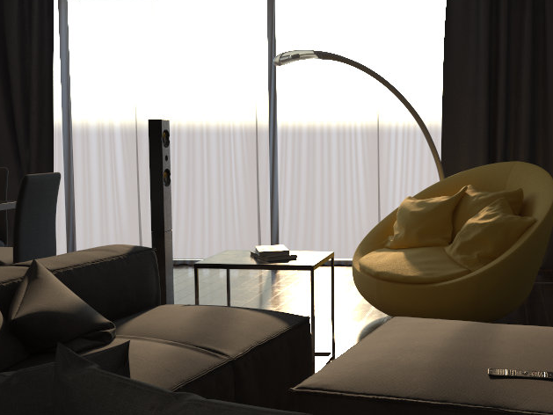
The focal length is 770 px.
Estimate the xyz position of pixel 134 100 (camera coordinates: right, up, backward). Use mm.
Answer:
(-1261, 966, -7262)

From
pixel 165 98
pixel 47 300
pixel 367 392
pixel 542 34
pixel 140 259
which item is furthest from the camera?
pixel 165 98

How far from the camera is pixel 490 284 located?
412 centimetres

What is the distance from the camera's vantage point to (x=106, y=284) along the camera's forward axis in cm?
346

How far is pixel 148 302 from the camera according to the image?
12.2ft

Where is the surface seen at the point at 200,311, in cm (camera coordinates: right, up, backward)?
(-31, -44, -337)

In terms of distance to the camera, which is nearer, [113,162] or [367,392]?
[367,392]

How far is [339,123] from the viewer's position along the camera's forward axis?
6.96m

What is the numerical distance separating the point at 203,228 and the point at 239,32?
180 centimetres

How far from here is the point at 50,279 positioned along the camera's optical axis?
3036 mm

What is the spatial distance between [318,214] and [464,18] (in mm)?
2166

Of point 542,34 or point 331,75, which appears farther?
point 331,75

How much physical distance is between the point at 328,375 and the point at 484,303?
1.89 meters

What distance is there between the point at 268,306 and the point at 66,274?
2.35 meters

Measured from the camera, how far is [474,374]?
241cm

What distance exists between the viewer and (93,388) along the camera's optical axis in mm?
1387

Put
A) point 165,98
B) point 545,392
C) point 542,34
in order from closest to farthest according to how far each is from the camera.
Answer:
point 545,392, point 542,34, point 165,98

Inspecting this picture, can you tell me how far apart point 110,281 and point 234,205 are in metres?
3.75

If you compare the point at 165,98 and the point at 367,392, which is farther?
the point at 165,98

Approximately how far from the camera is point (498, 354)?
2.55 meters

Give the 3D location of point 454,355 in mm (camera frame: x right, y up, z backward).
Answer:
(598, -504, -2575)

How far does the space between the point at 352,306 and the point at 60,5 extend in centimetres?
397

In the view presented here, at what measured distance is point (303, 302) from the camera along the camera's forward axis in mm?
5541
